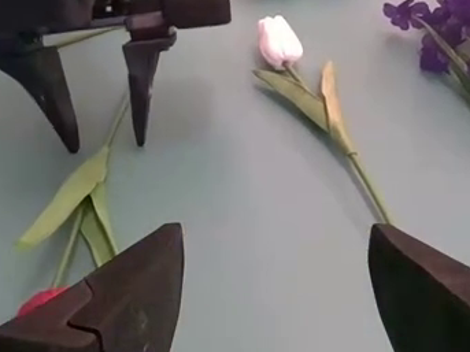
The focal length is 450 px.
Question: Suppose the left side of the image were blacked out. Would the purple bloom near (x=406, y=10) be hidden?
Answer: no

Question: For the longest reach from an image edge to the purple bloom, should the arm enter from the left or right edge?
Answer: left

